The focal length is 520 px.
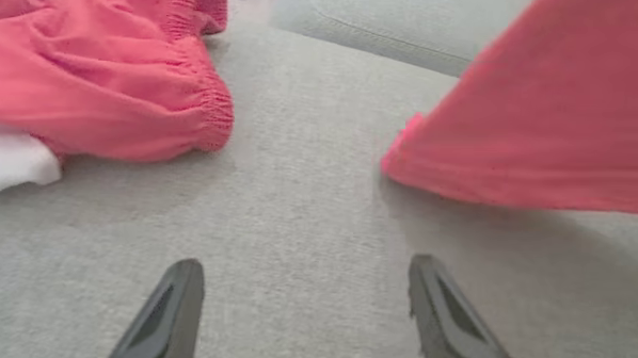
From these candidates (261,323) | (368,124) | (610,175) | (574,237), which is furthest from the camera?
(368,124)

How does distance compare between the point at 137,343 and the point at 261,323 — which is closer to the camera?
the point at 137,343

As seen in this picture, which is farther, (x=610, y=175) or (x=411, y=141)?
(x=411, y=141)

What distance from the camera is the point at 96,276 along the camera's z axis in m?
0.190

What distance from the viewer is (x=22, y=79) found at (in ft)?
0.668

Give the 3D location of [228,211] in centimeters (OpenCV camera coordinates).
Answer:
(-4.0, 1.5, 23.2)

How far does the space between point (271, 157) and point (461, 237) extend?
0.340 ft

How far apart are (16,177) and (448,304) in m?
0.179

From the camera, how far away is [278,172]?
0.863 feet

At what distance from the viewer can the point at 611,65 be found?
0.194 meters

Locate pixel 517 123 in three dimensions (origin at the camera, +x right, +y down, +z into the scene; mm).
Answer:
(81, -23, 218)

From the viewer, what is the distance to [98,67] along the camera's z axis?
216 millimetres

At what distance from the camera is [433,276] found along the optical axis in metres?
0.097

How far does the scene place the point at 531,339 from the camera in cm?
21.6

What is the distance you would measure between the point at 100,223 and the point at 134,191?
0.023 meters

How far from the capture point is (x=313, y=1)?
0.643 metres

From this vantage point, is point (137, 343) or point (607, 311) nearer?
point (137, 343)

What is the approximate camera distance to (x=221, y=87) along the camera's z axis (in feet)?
0.830

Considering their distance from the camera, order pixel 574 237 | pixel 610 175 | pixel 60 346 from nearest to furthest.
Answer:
pixel 60 346 < pixel 610 175 < pixel 574 237

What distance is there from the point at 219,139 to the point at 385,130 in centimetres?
11.6

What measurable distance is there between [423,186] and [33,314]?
17.7cm

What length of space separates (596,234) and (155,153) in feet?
0.775

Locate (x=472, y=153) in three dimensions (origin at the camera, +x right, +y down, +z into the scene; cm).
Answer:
(6.8, -1.1, 23.5)
